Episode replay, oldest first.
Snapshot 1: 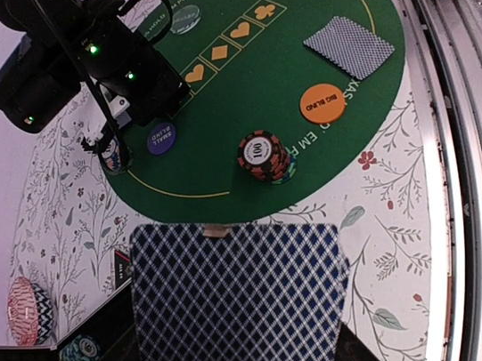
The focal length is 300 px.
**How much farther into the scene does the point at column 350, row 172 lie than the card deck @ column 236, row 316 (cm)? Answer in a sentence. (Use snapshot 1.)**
The extra depth of the point at column 350, row 172 over the card deck @ column 236, row 316 is 20.0 cm.

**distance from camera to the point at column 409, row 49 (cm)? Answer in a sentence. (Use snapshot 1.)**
The point at column 409, row 49 lies at roughly 29.1 cm from the camera.

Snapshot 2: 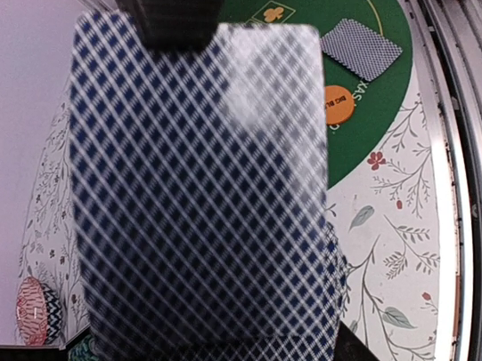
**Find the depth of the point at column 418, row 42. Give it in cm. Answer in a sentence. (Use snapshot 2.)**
The camera is separated from the point at column 418, row 42 by 29.5 cm.

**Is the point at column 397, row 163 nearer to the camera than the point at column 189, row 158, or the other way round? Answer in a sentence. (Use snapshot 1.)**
Comparing how far the point at column 189, row 158 and the point at column 397, row 163 are from the camera, the nearer is the point at column 397, row 163.

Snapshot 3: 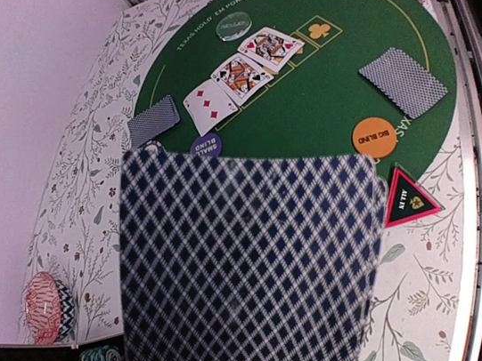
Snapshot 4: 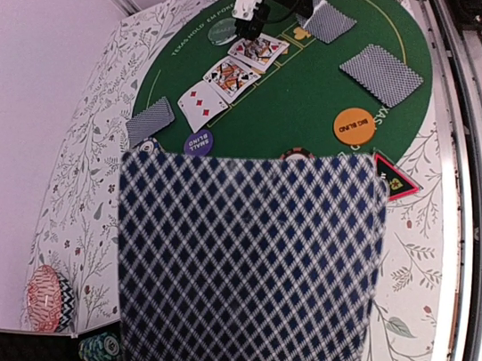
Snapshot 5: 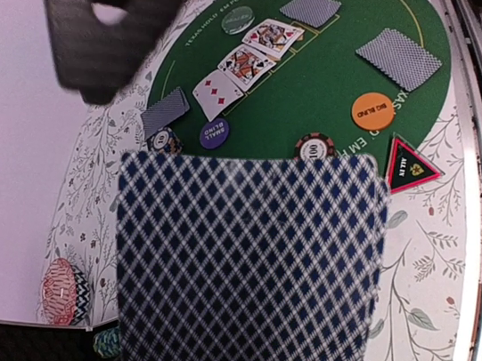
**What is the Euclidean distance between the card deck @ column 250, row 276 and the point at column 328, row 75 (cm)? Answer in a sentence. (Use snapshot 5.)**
Going straight from the card deck @ column 250, row 276 to the point at column 328, row 75 covers 34.8 cm.

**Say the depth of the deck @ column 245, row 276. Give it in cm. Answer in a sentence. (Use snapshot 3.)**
The distance from the camera to the deck @ column 245, row 276 comes out to 5.9 cm.

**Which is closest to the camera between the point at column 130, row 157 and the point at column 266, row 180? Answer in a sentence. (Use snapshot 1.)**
Weighing the point at column 130, row 157 against the point at column 266, row 180 for camera distance, the nearer is the point at column 266, row 180.

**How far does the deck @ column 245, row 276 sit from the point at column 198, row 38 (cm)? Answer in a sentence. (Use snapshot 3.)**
The estimated distance from the deck @ column 245, row 276 to the point at column 198, row 38 is 50.6 cm.

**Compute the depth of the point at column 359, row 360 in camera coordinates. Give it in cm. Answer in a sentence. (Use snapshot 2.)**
Judging by eye, the point at column 359, row 360 is 6.6 cm from the camera.

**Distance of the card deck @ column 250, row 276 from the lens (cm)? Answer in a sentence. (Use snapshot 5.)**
Relative to the camera, the card deck @ column 250, row 276 sits at a depth of 6.0 cm.

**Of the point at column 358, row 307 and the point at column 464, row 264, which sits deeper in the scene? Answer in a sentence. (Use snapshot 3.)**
Of the point at column 358, row 307 and the point at column 464, row 264, the more distant from the viewpoint is the point at column 464, row 264.

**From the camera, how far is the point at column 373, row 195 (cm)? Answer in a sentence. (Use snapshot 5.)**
The image puts the point at column 373, row 195 at a depth of 6.1 cm.

